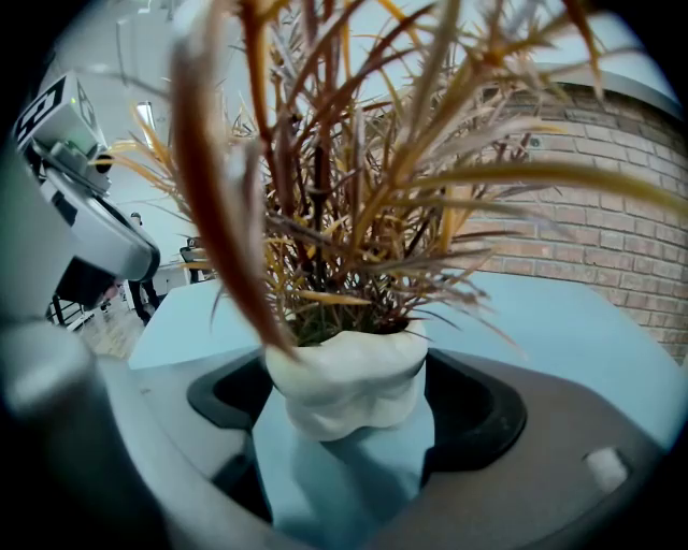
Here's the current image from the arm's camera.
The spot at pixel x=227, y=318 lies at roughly 257 millimetres from the camera.
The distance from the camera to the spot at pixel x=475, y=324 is 183 millimetres.
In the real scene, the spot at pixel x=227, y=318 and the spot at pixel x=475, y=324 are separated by 407 millimetres, point to point.
